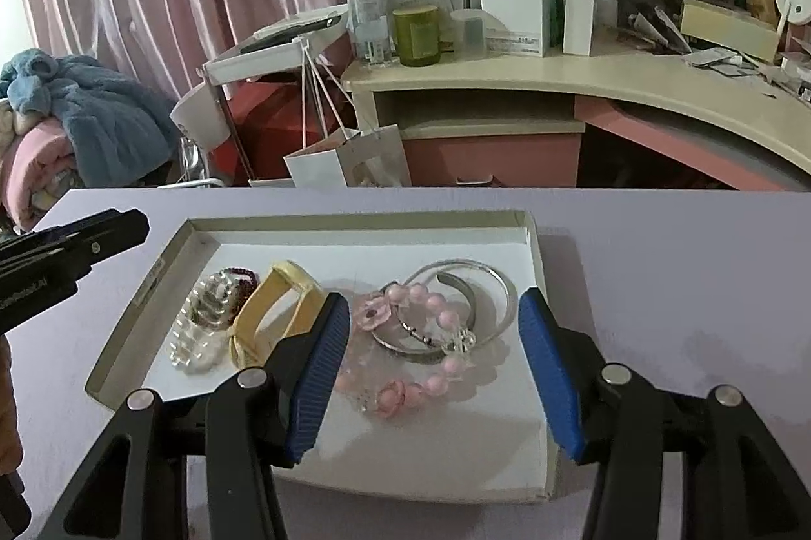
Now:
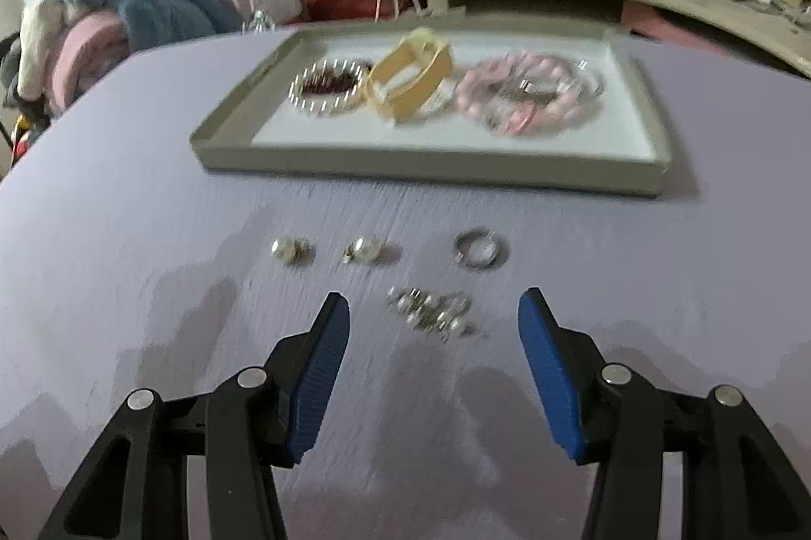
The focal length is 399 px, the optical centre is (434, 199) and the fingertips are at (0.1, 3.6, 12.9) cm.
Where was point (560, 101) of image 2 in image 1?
[444, 367]
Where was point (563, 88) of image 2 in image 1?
[449, 346]
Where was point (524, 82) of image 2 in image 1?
[407, 331]
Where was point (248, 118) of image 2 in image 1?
[139, 348]
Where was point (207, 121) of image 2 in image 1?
[98, 365]
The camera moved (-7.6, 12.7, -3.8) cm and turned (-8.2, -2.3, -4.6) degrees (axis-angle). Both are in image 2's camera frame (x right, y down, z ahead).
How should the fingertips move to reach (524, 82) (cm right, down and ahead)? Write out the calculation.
In image 1: (407, 331)
Lens distortion: small
Without the rotation = (407, 331) rotated by (8.2, 2.3, 4.6) degrees = (416, 268)
Shift in y = 268 − 82 = 186 px
Pixels from centre = 268 − 199 = 69 px
Depth = (focal length × move down − pixels from centre × move ahead) ÷ shift = (399 × 12.7 − 69 × (-3.8)) ÷ 186 = (5067.3 − (-262.2)) ÷ 186 = 5329.5 ÷ 186 = 28.7 cm
Right of the camera ≈ 6.8 cm
Down from the camera ≈ -8.8 cm
From the fingertips = (right, down, depth) − fingertips = (6.8, -8.8, 28.7) − (0.1, 3.6, 12.9) = (6.7, -12.4, 15.8) cm
Would the fingertips close on that exact spot? no
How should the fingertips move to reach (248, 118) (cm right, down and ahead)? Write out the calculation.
In image 1: (139, 348)
Lens distortion: too large to triangulate
Depth ≈ 28.6 cm
Right of the camera ≈ -14.7 cm
Down from the camera ≈ -6.4 cm
From the fingertips = (right, down, depth) − fingertips = (-14.7, -6.4, 28.6) − (0.1, 3.6, 12.9) = (-14.8, -10.0, 15.7) cm
Would the fingertips close on that exact spot? no
